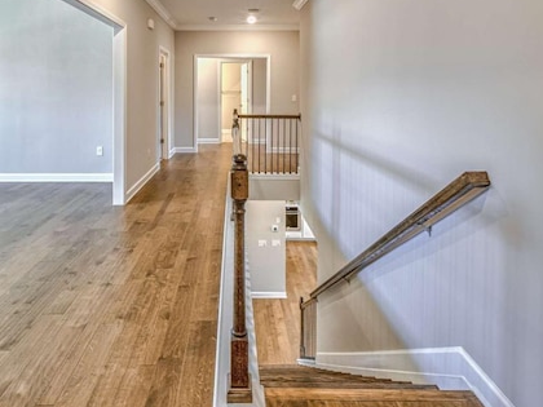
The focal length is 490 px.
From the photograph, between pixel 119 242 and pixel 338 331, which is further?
pixel 338 331

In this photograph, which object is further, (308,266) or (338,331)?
(308,266)

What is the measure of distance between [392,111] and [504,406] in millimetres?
1940

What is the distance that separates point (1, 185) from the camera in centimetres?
661

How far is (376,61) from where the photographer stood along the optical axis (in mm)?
3681

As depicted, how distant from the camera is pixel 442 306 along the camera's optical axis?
2.57 meters

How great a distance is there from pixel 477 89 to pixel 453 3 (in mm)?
515

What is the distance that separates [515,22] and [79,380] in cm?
220

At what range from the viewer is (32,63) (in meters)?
6.70

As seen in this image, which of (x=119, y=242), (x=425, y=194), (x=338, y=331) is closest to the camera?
(x=425, y=194)

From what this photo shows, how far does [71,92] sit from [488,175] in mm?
6224

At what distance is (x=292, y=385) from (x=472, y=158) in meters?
1.64

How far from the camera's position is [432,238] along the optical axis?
2.70 m

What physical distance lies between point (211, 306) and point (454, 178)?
1481mm

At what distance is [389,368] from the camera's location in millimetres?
3340

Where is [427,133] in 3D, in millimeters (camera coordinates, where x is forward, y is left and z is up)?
(2693, -829, 377)

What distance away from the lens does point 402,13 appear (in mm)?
3080

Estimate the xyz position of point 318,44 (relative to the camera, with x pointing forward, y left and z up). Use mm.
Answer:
(6265, -597, 2032)

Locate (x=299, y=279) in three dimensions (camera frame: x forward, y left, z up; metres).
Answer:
(8.40, -0.45, -1.26)

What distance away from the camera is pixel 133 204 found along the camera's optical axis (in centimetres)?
540

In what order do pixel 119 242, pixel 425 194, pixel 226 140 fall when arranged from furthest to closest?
pixel 226 140 → pixel 119 242 → pixel 425 194

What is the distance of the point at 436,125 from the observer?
257 cm

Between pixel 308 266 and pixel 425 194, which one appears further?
pixel 308 266
